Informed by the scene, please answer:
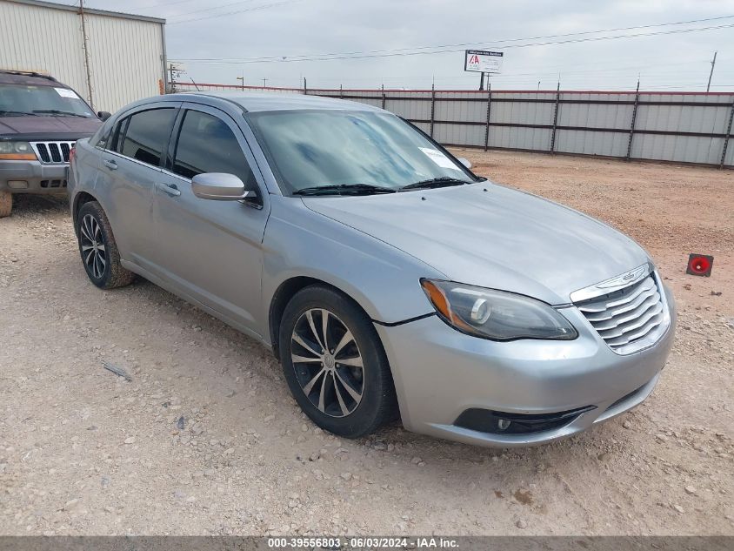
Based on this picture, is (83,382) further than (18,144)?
No

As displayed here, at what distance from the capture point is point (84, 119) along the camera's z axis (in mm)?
8073

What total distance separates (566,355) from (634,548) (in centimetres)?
78

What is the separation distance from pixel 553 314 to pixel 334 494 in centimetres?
119

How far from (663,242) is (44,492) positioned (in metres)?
6.91

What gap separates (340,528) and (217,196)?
5.56ft

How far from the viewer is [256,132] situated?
3247 millimetres

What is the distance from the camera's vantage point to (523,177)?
13669mm

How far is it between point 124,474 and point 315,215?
4.78 ft

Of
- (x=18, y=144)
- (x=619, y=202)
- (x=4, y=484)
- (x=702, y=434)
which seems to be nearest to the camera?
(x=4, y=484)

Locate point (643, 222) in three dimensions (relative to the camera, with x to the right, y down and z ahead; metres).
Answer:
(3.95, -0.76, 8.23)

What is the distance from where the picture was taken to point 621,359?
2.36 meters

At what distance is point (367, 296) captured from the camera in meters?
2.44

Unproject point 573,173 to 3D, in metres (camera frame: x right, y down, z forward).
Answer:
(5.28, -2.60, 14.74)

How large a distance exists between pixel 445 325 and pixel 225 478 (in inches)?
47.3

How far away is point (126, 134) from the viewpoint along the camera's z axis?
4.36m

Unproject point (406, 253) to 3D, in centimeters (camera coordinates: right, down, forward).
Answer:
(17, -9, 245)

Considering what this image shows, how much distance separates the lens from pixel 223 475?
2571mm

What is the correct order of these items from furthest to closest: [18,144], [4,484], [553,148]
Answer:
[553,148], [18,144], [4,484]

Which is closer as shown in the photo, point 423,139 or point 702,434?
point 702,434

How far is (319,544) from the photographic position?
7.27 feet

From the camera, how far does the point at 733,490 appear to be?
8.32ft

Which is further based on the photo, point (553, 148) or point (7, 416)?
point (553, 148)
